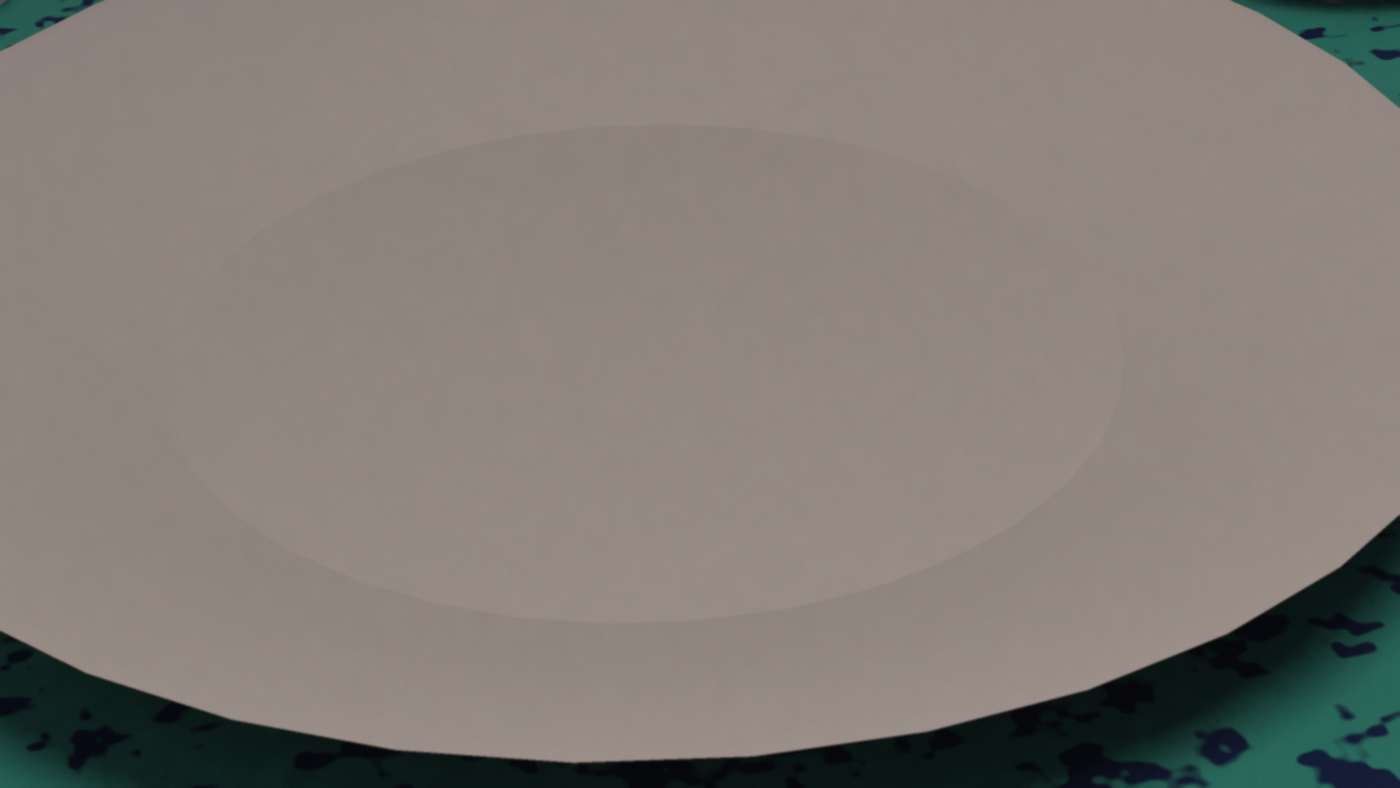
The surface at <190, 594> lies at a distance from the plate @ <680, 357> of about 8.7 cm.
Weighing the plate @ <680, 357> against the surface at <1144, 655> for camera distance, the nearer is the surface at <1144, 655>.
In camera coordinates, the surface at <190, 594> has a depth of 47.2 cm.
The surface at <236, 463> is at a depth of 51.1 cm.
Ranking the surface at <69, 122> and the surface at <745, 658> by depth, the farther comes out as the surface at <69, 122>.
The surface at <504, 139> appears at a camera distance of 58.4 cm.
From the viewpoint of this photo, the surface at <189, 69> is 58.3 cm away.
